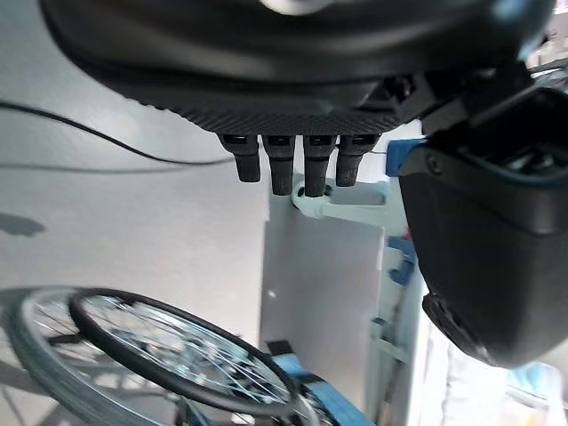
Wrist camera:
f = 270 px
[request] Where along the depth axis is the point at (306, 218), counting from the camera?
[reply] Close to 99.4 cm.
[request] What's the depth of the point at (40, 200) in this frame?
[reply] Close to 50.3 cm.
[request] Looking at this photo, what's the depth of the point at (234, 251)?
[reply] It's 79.4 cm away.
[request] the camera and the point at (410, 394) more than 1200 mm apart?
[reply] nope
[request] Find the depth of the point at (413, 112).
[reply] The depth is 6.2 cm.
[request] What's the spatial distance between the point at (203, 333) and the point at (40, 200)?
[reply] Roughly 40.3 cm in a straight line.
